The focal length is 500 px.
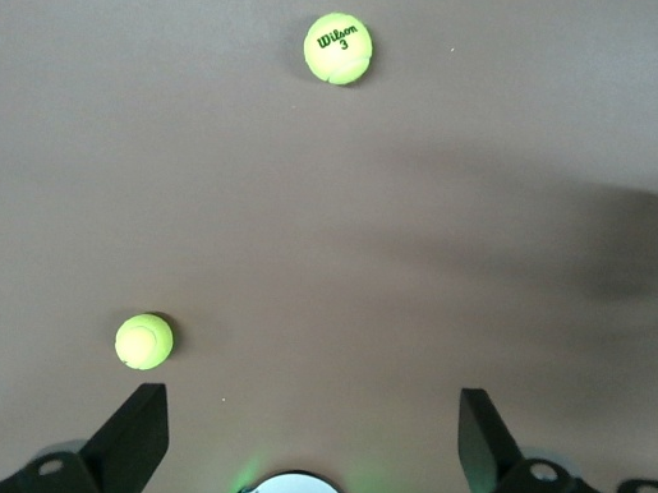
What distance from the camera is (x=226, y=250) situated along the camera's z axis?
61.4cm

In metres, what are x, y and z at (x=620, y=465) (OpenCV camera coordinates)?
(0.407, 0.307, 0.685)

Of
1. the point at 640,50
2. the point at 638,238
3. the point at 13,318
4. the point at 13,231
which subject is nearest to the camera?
the point at 640,50

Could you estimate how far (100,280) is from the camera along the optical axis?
0.64 m

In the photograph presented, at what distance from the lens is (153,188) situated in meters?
0.59

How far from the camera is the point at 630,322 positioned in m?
0.61

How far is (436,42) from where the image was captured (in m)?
0.52

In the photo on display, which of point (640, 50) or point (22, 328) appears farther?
point (22, 328)

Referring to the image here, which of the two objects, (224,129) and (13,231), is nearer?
(224,129)

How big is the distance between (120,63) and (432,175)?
373mm

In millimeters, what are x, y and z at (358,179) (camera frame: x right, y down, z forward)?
(34, -78, 575)

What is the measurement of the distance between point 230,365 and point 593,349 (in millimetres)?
474

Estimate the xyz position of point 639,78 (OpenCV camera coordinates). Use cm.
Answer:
(33.8, -18.3, 51.8)

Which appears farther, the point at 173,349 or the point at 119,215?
the point at 173,349

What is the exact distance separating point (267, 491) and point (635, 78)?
2.314 ft

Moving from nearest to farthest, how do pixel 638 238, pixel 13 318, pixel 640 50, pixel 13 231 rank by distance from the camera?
1. pixel 640 50
2. pixel 638 238
3. pixel 13 231
4. pixel 13 318

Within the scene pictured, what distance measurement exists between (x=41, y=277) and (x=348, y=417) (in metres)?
0.44

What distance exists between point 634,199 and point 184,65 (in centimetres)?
53.7

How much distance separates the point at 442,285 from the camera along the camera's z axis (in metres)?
0.61

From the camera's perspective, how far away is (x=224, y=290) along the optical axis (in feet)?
2.08

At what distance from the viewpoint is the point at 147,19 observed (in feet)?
1.74

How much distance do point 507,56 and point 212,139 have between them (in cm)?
34.1

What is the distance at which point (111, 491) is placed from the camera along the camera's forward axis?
124mm
